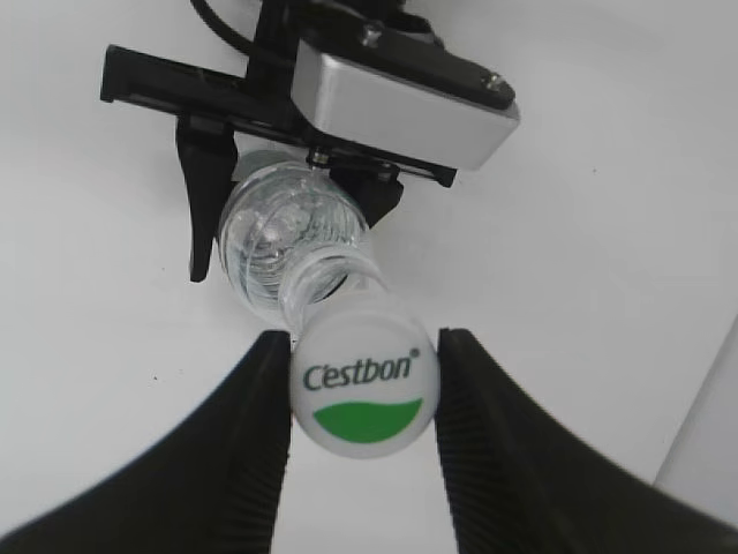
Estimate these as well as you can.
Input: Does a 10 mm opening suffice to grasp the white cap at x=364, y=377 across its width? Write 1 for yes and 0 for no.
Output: 0
